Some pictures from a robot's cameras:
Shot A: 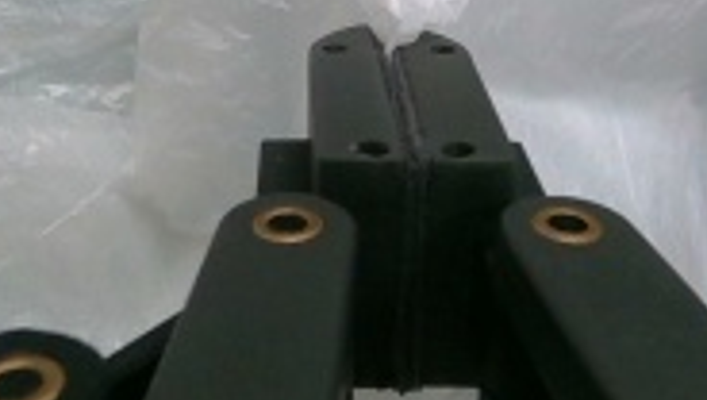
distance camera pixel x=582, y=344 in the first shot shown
6.3 centimetres

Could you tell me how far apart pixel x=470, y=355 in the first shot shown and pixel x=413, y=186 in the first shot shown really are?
2.1 centimetres

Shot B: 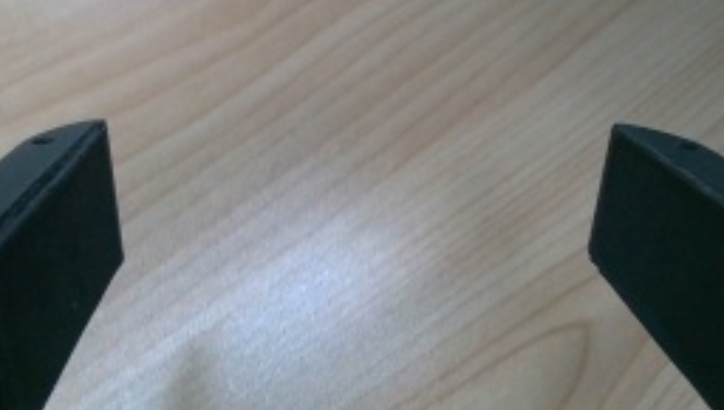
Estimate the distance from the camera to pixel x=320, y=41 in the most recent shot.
17.5 centimetres

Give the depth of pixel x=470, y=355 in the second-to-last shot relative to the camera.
9.3 centimetres

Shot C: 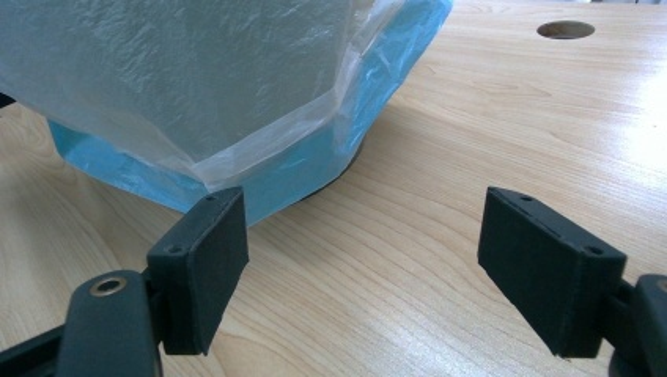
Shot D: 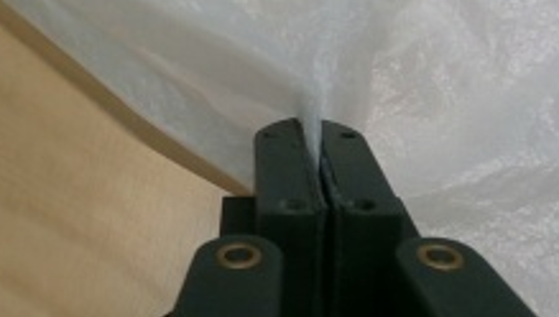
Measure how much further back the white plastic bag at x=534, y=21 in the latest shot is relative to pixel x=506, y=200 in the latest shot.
3.3 centimetres

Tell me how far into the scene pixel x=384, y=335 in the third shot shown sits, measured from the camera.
15.4 centimetres

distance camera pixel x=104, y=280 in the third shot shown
6.4 centimetres

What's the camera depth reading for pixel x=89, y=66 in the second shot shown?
16.5 centimetres

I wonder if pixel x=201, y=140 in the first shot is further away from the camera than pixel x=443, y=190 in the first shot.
Yes

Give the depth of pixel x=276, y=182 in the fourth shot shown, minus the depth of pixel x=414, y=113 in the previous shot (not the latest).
-19.5 centimetres

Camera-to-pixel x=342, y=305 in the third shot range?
16.8 centimetres

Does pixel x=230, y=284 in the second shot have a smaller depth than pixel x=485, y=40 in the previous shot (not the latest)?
Yes

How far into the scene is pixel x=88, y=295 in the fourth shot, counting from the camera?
10.5 centimetres

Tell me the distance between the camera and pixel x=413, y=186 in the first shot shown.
8.6 centimetres

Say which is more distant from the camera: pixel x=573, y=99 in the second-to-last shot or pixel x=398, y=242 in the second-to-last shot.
Pixel x=573, y=99 in the second-to-last shot

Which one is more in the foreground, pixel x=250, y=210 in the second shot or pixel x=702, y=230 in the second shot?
Pixel x=702, y=230 in the second shot

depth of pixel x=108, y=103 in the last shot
11.7 centimetres

